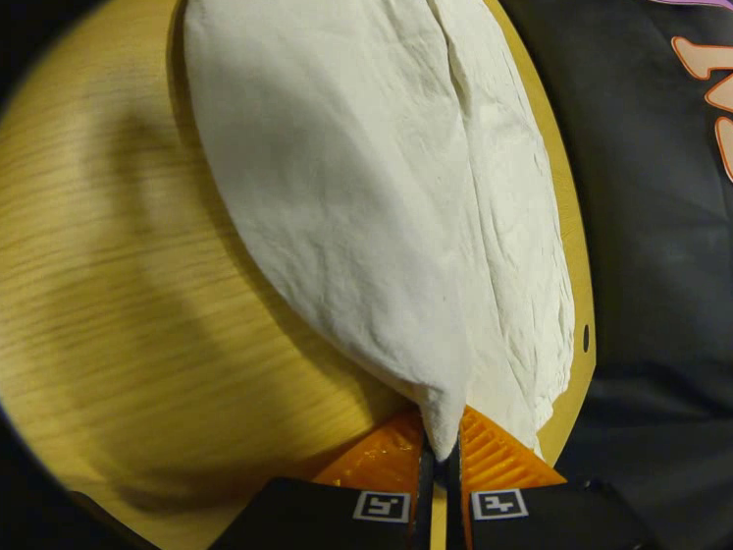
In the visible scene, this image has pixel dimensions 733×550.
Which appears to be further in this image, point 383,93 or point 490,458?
point 383,93

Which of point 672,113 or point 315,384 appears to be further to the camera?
point 672,113

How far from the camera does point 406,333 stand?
10.0cm

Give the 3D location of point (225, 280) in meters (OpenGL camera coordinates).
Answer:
(-0.040, -0.002, -0.081)

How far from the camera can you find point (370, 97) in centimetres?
10.5

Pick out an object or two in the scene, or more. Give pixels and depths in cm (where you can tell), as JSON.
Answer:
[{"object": "trousers", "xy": [366, 155], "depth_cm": 9.0}, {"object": "bench", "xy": [101, 283]}]

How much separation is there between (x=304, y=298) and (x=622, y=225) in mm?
664

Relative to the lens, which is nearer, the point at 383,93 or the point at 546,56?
the point at 383,93

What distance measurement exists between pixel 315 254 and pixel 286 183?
2.5 centimetres

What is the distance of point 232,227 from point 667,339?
0.785 metres

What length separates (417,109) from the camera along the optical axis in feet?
0.403

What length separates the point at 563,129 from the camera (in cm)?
51.3

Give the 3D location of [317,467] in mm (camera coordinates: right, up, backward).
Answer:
(-21, -75, -90)

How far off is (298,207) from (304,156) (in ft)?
0.054

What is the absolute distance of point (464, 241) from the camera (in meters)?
0.142

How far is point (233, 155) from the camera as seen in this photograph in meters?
0.075

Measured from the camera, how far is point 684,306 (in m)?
0.390

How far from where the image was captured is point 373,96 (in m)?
0.106
